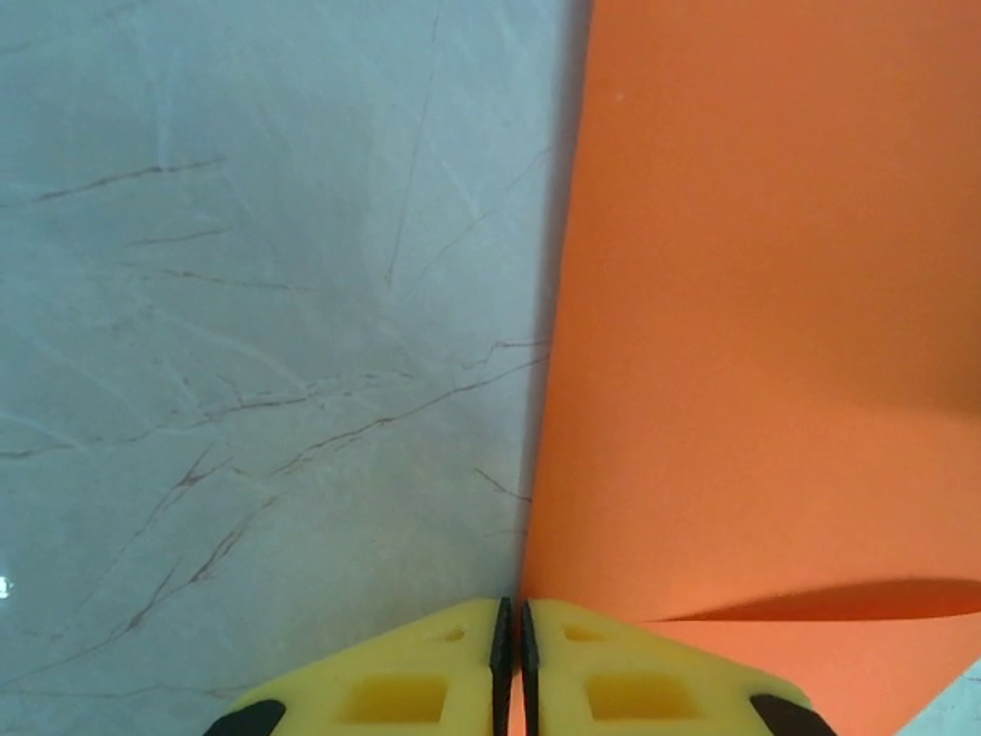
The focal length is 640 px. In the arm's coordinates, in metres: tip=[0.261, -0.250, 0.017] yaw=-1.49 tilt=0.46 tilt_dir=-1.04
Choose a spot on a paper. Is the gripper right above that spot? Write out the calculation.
Paper: pixel (779, 326)
Spot straight below the gripper: (510, 626)
Error right in the image ≈ 0.044 m
Error up in the image ≈ 0.042 m
Image right, in the arm's axes = (cos(yaw), sin(yaw)) = (cos(-1.49), sin(-1.49)) = (0.081, -0.997)
Image up, in the arm's axes = (-sin(yaw), cos(yaw)) = (0.997, 0.081)
Move = error right * image right + error up * image up = 0.044 * (0.081, -0.997) + 0.042 * (0.997, 0.081) = (0.045, -0.040) m
Target = tip + move = (0.261, -0.250) + (0.045, -0.040) = (0.306, -0.290) m
Distance to move = sqrt(0.045^2 + (-0.040)^2) = 0.060 m
Lined up (within 0.02 m)? 0.060 >= 0.02, so no
